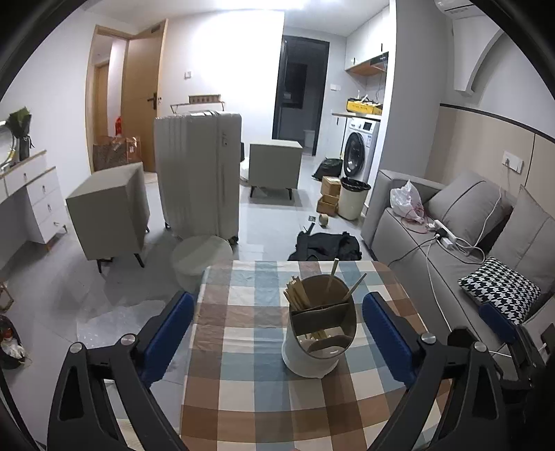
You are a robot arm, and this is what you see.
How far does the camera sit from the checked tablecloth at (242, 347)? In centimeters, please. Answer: 39.1 cm.
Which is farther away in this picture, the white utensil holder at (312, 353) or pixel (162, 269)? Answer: Pixel (162, 269) is further.
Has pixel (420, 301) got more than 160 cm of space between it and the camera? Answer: nope
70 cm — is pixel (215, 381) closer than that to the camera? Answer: yep
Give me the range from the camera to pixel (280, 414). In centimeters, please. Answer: That's 27.7 cm.
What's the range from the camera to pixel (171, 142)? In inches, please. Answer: I'd estimate 33.3 in.
